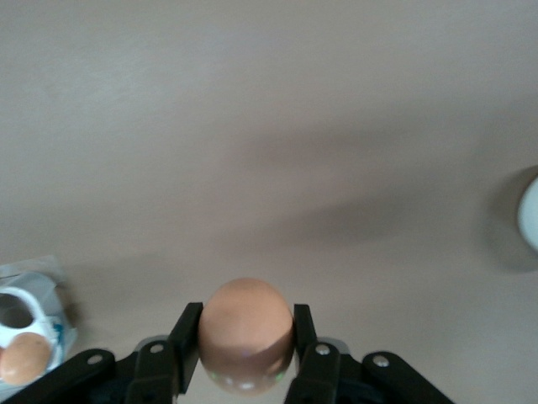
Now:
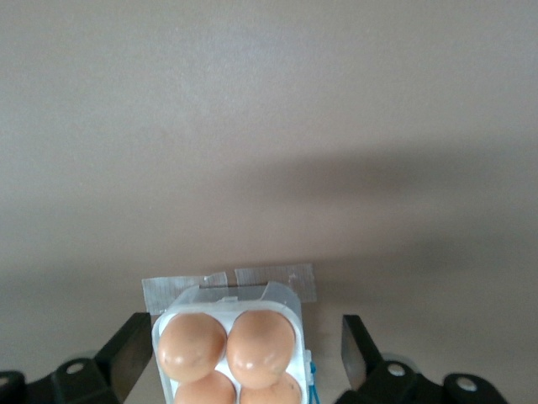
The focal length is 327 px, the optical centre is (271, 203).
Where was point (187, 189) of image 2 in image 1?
out of view
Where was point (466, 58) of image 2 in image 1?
[113, 105]
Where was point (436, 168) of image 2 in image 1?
[117, 181]
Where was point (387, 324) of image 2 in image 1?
[120, 291]
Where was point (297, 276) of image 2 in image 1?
[45, 266]
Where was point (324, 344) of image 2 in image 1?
[82, 311]
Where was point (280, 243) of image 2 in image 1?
[25, 244]
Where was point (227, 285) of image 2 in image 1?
out of view
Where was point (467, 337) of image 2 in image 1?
[177, 292]
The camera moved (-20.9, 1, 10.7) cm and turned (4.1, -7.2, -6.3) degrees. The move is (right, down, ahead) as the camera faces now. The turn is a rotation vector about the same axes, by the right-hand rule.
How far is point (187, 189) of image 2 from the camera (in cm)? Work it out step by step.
Same point in image 1: out of view, so can't triangulate
Estimated depth: about 23.0 cm
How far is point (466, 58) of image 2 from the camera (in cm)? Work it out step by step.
Same point in image 1: (113, 105)
Lens distortion: small
Without the rotation = (113, 105) rotated by (-4.1, 7.2, 6.3) degrees = (173, 121)
Disparity in x = 173 - 466 = -293 px
Pixels from centre = 173 - 271 = -98 px
Depth = (focal length * move right - pixels from centre * move ahead) / disparity = (327 * (-20.9) - (-98) * 10.7) / (-293) = (-6834.3 - (-1048.6)) / (-293) = -5785.7 / (-293) = 19.7 cm
